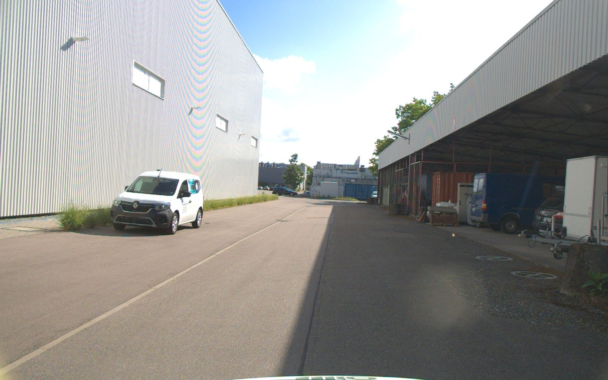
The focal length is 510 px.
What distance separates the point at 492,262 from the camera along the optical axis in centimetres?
1134

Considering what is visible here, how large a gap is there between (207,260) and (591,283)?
7.30m

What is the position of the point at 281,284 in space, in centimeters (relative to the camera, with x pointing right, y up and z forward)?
(-45, -152, 832)

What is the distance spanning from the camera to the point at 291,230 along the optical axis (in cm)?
1917

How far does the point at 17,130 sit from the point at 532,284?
568 inches

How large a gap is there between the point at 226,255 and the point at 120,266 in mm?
2790

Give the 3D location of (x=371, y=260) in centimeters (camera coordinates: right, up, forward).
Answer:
(140, -157, 1149)

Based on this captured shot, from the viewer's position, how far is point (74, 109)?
18.4 meters

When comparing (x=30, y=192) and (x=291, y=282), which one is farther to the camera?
(x=30, y=192)

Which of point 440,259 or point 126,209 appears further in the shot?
point 126,209

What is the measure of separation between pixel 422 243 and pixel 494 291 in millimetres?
7110

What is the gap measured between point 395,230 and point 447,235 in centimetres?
229

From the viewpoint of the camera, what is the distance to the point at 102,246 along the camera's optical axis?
11.7 m

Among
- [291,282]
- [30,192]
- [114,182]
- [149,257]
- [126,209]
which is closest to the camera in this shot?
[291,282]

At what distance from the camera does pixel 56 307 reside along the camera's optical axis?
646 cm

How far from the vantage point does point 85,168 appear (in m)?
19.5

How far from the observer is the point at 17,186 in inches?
604

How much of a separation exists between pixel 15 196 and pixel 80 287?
31.0ft

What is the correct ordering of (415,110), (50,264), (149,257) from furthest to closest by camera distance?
(415,110) > (149,257) > (50,264)

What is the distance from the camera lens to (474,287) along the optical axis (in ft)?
27.7

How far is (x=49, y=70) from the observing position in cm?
1672

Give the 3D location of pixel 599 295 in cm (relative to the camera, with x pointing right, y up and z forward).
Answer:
(416, -148, 731)
